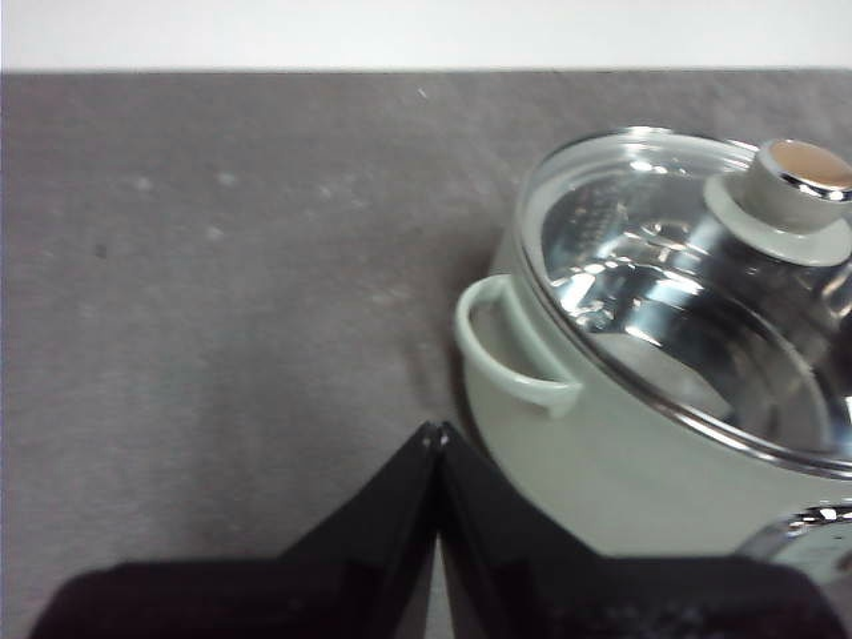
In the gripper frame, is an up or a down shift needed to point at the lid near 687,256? Down.
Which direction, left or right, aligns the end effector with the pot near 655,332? Right.
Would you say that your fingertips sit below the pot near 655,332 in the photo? Yes.
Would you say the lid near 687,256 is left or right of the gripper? Right.
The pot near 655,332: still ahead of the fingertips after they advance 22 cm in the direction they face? Yes.
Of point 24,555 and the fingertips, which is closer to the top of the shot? The fingertips.
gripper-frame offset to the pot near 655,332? Right by 6.1 in, down by 3.4 in, forward by 11.2 in.
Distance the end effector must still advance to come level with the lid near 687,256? 10.8 in.
